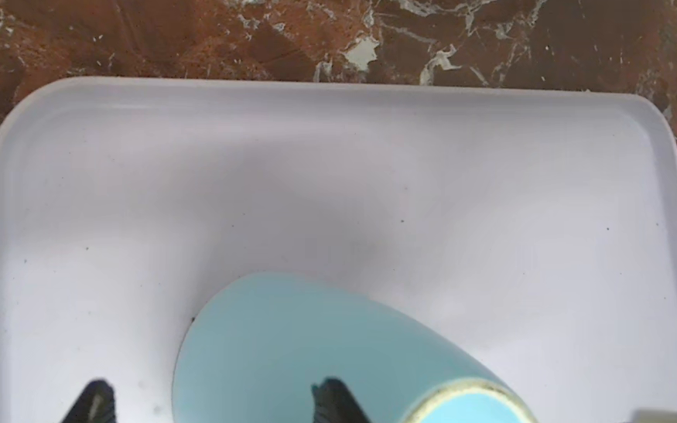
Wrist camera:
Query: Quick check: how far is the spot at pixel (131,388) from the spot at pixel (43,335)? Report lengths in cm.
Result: Approximately 3.8 cm.
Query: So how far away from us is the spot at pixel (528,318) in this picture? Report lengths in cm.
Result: Approximately 31.1 cm.
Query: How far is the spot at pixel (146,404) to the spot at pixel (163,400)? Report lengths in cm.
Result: Approximately 0.7 cm.
